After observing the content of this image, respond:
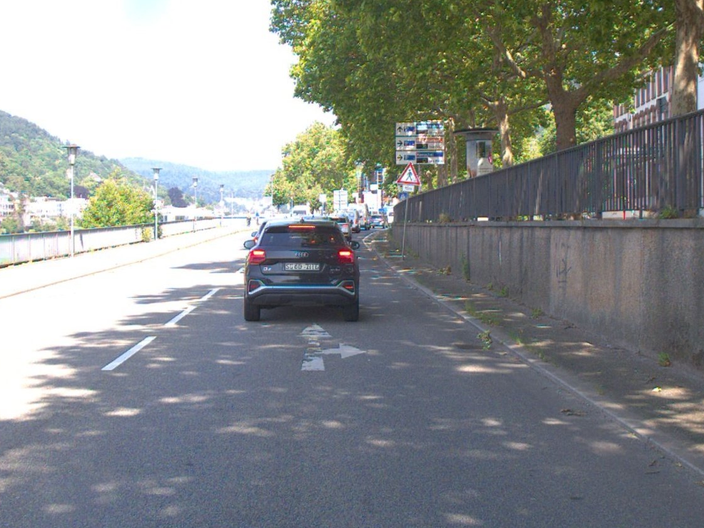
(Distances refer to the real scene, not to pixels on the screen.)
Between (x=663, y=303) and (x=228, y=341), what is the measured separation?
17.2ft

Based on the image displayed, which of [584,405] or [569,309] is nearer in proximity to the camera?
[584,405]

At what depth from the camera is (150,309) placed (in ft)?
56.1

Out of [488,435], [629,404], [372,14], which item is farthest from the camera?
[372,14]

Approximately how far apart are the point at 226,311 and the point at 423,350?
17.7 feet

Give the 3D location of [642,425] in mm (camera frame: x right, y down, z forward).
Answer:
(2092, 1105, 7372)

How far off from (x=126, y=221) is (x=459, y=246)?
113 feet

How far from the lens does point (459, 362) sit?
1112 cm

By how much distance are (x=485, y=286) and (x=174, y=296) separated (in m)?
6.25

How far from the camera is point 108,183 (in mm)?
55517

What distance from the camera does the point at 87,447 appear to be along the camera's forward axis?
6810mm

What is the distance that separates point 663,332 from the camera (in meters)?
10.6

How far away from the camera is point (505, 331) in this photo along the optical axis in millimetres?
13262

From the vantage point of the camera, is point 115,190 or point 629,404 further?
point 115,190

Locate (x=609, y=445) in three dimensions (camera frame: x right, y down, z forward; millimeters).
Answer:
(1731, 1161, 6907)

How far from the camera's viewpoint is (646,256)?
1110 centimetres

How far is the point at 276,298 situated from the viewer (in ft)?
49.1

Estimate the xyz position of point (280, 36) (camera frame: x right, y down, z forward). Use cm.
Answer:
(-296, -899, 4147)

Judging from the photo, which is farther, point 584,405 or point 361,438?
point 584,405

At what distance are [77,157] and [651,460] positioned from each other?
3598cm

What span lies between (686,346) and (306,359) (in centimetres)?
391

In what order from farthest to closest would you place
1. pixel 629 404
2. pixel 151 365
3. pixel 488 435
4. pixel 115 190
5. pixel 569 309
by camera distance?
pixel 115 190
pixel 569 309
pixel 151 365
pixel 629 404
pixel 488 435

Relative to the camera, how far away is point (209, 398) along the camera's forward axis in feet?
28.5
